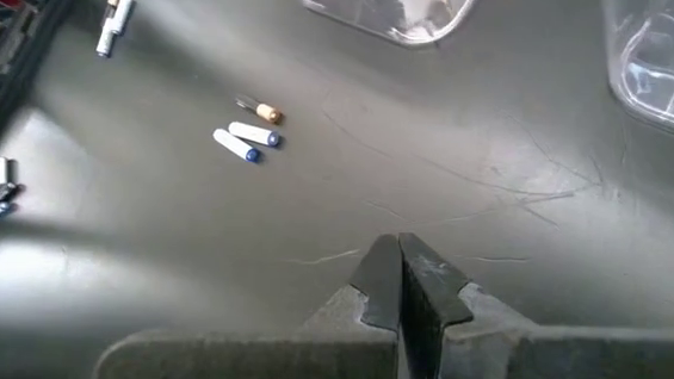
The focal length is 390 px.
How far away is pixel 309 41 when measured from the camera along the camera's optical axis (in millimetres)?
290

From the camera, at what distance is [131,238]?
34.2cm

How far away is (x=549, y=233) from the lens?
180mm

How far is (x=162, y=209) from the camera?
0.330 metres

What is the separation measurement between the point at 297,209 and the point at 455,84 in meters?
0.126

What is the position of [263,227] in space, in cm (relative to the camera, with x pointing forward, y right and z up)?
(27.0, -5.1, -2.6)

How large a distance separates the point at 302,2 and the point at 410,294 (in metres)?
0.283

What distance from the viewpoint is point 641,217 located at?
6.39 inches

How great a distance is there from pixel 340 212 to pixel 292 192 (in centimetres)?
4.2

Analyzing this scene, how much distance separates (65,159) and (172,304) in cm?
25.7

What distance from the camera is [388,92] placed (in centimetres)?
24.4

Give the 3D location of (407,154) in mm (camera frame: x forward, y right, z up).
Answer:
(227, 42, 21)

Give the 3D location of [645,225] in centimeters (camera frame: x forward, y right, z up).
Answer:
(16.1, 13.5, -1.6)

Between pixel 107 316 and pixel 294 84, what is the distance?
25.1cm

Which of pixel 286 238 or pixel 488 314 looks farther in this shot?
pixel 286 238

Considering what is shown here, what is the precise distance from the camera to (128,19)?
0.443m

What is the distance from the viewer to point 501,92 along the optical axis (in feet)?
0.678

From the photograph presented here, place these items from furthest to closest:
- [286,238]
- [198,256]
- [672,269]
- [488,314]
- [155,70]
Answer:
[155,70] → [198,256] → [286,238] → [672,269] → [488,314]

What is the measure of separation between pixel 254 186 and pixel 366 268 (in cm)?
21.3

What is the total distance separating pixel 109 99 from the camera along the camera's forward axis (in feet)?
1.379

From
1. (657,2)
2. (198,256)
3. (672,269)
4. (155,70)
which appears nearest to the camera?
(672,269)

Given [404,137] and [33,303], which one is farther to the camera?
[33,303]
